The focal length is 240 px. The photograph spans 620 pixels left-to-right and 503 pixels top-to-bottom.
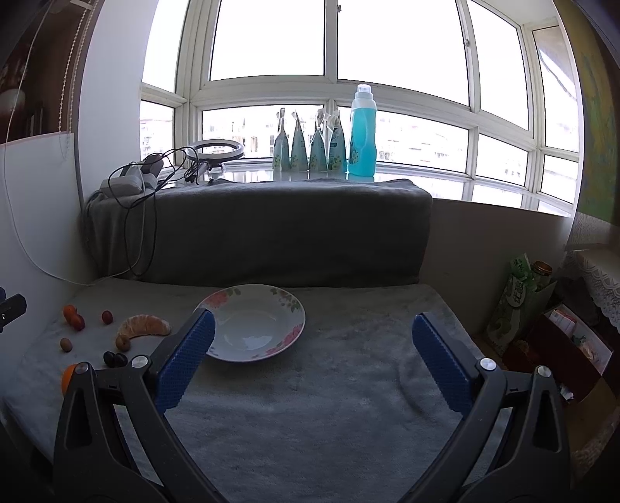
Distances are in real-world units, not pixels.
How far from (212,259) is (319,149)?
52.0 cm

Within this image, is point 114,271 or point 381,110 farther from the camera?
point 381,110

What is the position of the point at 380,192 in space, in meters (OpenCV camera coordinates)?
(0.133, -0.099, 0.438)

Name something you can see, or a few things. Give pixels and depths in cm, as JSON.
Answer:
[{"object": "glossy ceramic plate", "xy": [289, 310], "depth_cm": 37.7}]

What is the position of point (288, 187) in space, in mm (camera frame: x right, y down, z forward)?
(-42, -106, 435)

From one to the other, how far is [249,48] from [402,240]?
1198 mm

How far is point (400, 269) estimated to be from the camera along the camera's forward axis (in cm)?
48.7

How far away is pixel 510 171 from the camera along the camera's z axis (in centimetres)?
118.5

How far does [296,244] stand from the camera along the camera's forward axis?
46.2 cm

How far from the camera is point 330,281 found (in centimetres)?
49.0

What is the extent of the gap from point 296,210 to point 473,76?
4.945 ft

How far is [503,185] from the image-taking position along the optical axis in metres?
1.20

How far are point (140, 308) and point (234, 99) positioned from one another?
1.03 meters

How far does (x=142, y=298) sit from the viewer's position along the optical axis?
15.60 inches

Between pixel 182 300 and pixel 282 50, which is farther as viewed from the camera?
pixel 282 50

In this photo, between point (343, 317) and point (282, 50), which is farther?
point (282, 50)

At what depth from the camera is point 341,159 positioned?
770 millimetres

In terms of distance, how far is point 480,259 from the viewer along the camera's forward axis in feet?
1.71
